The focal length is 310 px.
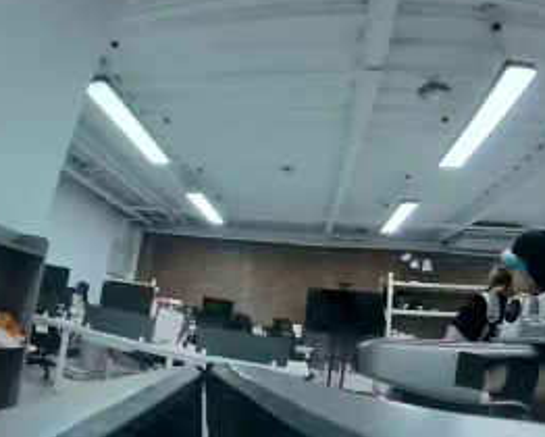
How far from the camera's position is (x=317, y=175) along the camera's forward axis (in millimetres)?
3932

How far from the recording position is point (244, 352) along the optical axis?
2.647 metres

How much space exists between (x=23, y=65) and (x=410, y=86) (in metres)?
2.537

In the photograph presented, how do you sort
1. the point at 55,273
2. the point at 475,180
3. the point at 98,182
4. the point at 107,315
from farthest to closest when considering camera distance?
the point at 98,182 → the point at 475,180 → the point at 55,273 → the point at 107,315

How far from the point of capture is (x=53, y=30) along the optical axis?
843mm

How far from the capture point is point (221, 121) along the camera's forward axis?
2913 millimetres

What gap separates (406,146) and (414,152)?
0.569 ft

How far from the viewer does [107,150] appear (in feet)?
11.281

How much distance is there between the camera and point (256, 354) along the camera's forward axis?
8.679 ft

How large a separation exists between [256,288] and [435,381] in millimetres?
5102

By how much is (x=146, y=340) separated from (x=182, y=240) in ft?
9.416

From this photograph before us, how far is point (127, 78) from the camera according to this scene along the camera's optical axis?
2.302m

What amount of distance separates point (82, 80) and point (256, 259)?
14.632 feet

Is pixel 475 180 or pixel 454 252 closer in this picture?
pixel 475 180

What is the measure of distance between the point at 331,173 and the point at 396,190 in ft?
3.234

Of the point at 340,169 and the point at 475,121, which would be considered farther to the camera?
the point at 340,169

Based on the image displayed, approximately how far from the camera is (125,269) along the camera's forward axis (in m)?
4.823

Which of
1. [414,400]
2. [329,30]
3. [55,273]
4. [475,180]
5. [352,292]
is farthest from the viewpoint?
[352,292]

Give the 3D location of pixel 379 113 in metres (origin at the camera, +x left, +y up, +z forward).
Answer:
(-0.966, 0.913, 2.703)

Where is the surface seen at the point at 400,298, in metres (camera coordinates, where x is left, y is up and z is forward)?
(-2.073, -1.280, 4.989)

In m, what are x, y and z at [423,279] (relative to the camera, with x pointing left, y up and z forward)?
(-2.561, -1.033, 5.216)

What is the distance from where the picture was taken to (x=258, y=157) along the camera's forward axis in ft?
11.655

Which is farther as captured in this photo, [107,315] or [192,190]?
[192,190]
